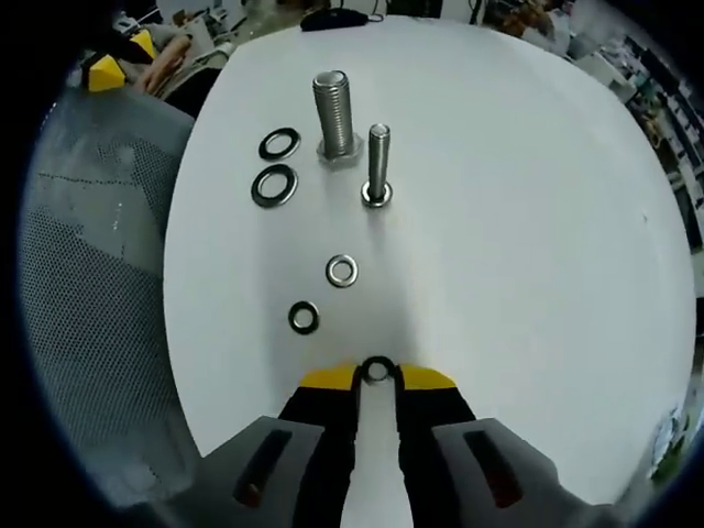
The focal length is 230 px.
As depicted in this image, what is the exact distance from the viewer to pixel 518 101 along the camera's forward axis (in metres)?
0.19

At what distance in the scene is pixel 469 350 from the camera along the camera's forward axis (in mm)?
131

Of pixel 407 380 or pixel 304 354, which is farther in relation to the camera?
pixel 304 354

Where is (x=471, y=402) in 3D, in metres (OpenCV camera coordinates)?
(0.069, 0.090, 0.123)

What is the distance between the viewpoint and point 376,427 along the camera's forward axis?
0.395ft

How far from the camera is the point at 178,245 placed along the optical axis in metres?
0.15

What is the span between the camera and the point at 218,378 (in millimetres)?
125

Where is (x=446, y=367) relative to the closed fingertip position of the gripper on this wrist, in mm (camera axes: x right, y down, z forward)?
(38, 8, 1)

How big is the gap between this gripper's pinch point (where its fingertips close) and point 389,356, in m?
0.004

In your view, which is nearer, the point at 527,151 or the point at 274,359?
the point at 274,359

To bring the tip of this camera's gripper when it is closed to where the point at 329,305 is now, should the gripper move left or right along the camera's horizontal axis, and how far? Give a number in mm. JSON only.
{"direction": "left", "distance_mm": 33}

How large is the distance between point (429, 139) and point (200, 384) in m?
0.26

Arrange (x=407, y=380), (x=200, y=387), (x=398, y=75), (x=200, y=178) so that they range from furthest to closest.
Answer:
(x=398, y=75) → (x=200, y=178) → (x=200, y=387) → (x=407, y=380)

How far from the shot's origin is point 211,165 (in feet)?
0.54

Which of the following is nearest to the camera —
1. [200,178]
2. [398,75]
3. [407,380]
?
[407,380]

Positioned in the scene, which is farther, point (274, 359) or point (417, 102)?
point (417, 102)

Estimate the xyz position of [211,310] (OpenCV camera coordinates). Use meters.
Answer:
(-0.108, 0.032, 0.135)

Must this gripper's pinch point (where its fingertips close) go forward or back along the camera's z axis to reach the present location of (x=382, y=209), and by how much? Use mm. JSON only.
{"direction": "forward", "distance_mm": 23}

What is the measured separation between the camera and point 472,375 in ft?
0.42

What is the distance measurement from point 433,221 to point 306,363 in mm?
122

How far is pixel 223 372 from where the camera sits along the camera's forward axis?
12.6cm

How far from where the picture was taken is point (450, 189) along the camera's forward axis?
0.15 metres

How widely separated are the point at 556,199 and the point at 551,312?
106 mm

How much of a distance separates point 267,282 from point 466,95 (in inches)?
10.34

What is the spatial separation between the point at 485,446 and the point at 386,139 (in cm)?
12.0

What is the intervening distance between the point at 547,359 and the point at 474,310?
82 mm

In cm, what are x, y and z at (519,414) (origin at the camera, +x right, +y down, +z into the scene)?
(11.4, 11.1, 11.9)
